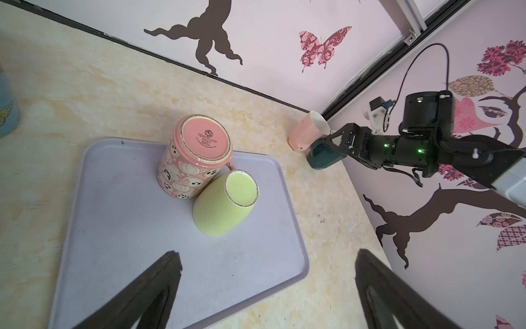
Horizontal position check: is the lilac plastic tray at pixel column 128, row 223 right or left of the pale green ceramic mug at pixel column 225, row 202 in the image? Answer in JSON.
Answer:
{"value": "left"}
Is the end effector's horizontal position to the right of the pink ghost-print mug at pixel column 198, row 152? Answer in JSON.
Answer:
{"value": true}
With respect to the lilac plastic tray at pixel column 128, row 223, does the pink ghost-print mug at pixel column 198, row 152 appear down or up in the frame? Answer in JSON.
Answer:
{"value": "up"}
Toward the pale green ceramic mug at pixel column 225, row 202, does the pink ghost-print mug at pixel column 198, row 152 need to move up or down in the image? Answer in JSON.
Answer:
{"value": "down"}
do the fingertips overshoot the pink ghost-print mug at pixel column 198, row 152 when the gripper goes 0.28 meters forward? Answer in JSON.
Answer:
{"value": true}
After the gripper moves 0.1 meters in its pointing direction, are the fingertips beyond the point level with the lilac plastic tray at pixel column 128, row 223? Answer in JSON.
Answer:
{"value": false}
